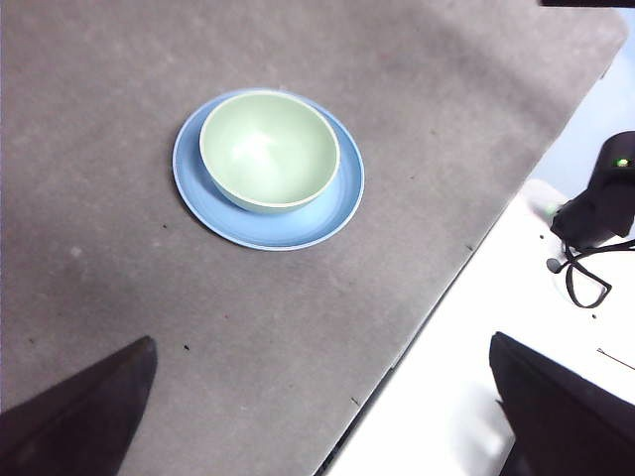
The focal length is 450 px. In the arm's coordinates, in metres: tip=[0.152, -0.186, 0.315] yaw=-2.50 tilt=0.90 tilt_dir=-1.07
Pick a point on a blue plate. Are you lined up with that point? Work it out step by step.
Blue plate: at (305, 227)
Where the gripper would land if it went straight down: (265, 452)
Error right in the picture ~ 0.027 m
Error up in the picture ~ 0.210 m
Picture right, in the arm's axes = (cos(yaw), sin(yaw)) = (cos(-2.50), sin(-2.50)) = (-0.801, -0.598)
Picture up, in the arm's axes = (-sin(yaw), cos(yaw)) = (0.598, -0.801)
Move = error right * picture right + error up * picture up = 0.027 * (-0.801, -0.598) + 0.210 * (0.598, -0.801) = (0.104, -0.184) m
Target = tip + move = (0.152, -0.186) + (0.104, -0.184) = (0.256, -0.370) m
Length of the move = sqrt(0.104**2 + (-0.184)**2) = 0.211 m
Lined up (within 0.02 m)? 0.211 >= 0.02, so no
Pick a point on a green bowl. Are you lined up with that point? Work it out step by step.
Green bowl: at (270, 149)
Where the gripper would land if it went straight down: (265, 452)
Error right in the picture ~ -0.016 m
Error up in the picture ~ 0.300 m
Picture right, in the arm's axes = (cos(yaw), sin(yaw)) = (cos(-2.50), sin(-2.50)) = (-0.801, -0.598)
Picture up, in the arm's axes = (-sin(yaw), cos(yaw)) = (0.598, -0.801)
Move = error right * picture right + error up * picture up = -0.016 * (-0.801, -0.598) + 0.300 * (0.598, -0.801) = (0.192, -0.231) m
Target = tip + move = (0.152, -0.186) + (0.192, -0.231) = (0.344, -0.417) m
Length of the move = sqrt(0.192**2 + (-0.231)**2) = 0.300 m
Lined up (within 0.02 m)? 0.300 >= 0.02, so no
